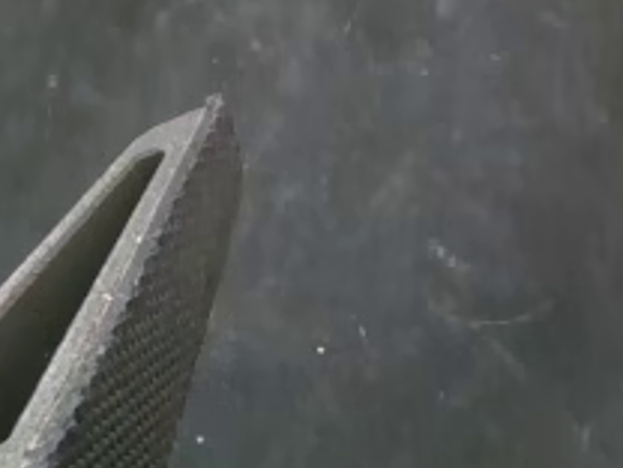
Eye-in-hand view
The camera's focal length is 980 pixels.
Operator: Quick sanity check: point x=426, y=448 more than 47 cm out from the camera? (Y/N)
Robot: N
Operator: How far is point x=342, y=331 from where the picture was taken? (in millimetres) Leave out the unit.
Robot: 283
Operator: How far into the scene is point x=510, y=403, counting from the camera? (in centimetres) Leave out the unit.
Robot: 25.8
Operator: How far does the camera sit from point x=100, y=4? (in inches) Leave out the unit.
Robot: 13.2
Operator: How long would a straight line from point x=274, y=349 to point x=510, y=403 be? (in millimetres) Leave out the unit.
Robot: 73
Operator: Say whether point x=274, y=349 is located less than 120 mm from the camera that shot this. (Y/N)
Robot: N
